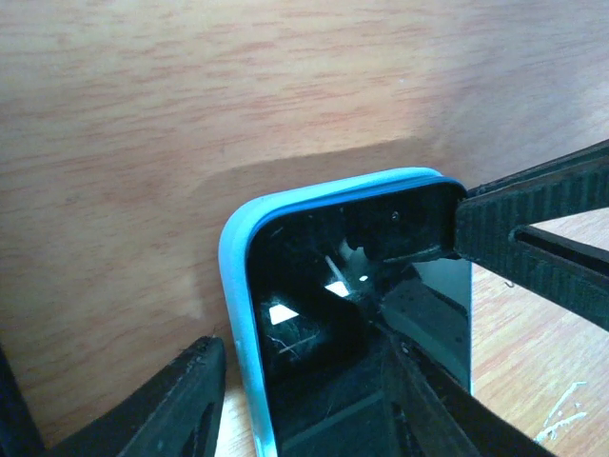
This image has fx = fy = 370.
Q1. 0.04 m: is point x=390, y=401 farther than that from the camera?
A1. yes

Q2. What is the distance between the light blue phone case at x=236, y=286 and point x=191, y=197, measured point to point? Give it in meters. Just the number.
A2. 0.024

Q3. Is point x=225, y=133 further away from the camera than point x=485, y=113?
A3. no

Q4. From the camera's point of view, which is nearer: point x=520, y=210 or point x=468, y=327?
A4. point x=520, y=210

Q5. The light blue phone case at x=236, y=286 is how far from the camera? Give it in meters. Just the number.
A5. 0.086

